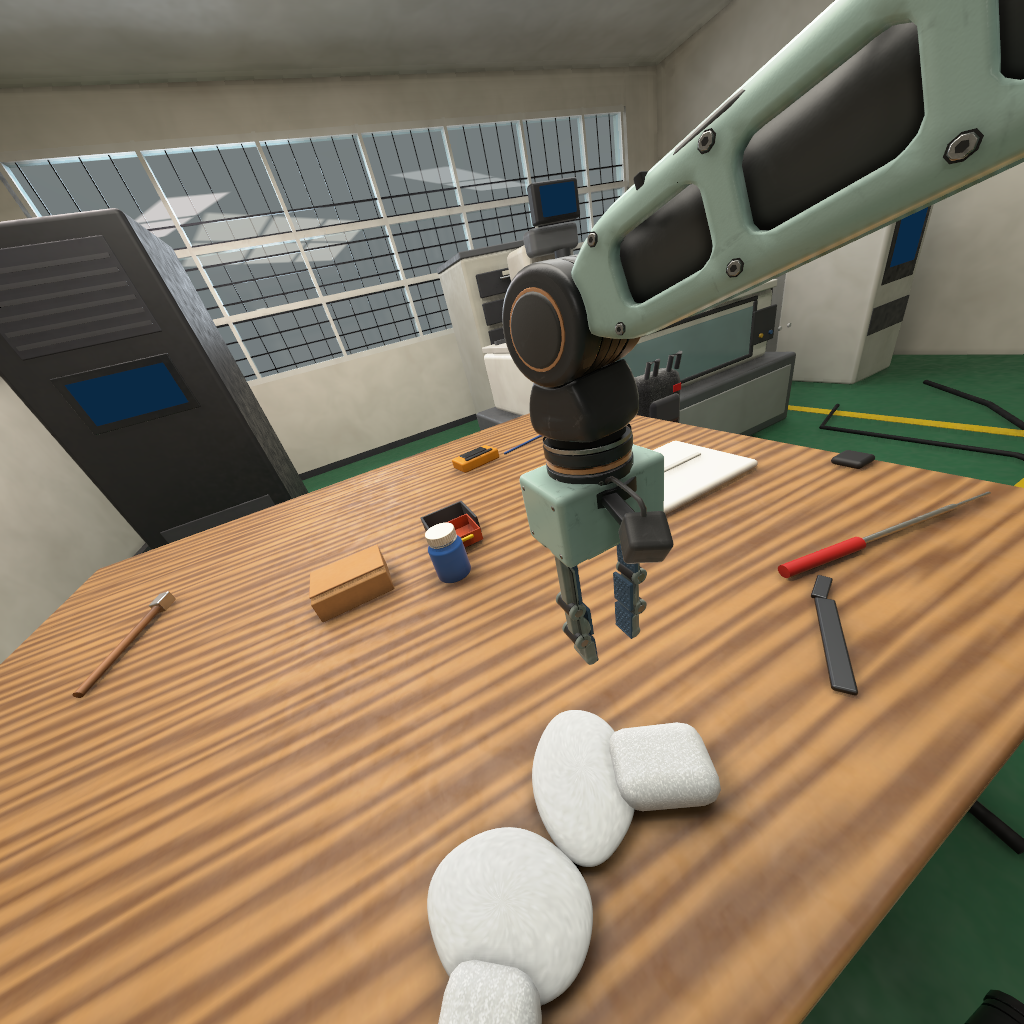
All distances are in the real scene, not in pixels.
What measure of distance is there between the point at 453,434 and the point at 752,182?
503.9 centimetres

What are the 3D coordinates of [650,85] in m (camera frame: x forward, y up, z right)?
(4.830, 5.678, 1.844)

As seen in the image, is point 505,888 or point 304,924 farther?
point 304,924

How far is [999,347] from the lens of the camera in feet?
10.707

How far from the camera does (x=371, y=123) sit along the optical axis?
3.773 m

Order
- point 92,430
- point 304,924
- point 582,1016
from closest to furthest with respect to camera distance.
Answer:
point 582,1016
point 304,924
point 92,430

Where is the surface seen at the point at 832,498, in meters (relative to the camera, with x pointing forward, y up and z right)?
(0.853, 0.032, 0.753)

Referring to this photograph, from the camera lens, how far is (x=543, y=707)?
571 millimetres

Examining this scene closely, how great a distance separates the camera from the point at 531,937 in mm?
345

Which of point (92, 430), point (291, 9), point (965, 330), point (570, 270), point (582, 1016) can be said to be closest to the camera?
point (570, 270)

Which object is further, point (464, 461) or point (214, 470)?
point (214, 470)

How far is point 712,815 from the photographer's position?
41.7 centimetres

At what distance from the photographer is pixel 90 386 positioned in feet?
6.277

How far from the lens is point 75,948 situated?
0.441 metres

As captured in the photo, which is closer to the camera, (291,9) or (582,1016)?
(582,1016)

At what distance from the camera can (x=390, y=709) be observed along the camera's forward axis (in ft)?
2.061

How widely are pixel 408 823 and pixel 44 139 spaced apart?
5610 millimetres

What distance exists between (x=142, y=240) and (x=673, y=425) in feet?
9.146

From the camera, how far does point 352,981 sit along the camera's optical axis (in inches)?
14.51

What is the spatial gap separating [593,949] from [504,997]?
0.097 metres

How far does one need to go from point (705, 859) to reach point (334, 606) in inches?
31.73

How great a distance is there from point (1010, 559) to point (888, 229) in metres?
3.815

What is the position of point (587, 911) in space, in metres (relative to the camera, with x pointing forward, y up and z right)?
(0.359, -0.396, 0.075)
